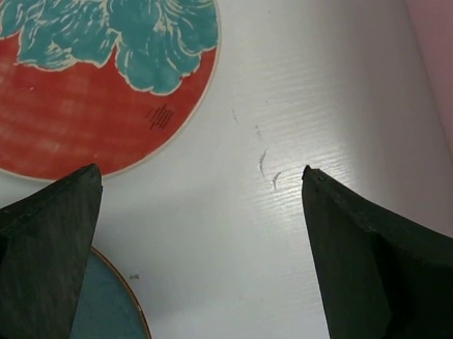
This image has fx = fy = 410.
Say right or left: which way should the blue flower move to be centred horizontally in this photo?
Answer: right
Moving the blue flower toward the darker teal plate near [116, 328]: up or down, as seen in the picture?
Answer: down
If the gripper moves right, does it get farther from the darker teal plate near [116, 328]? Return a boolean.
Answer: True
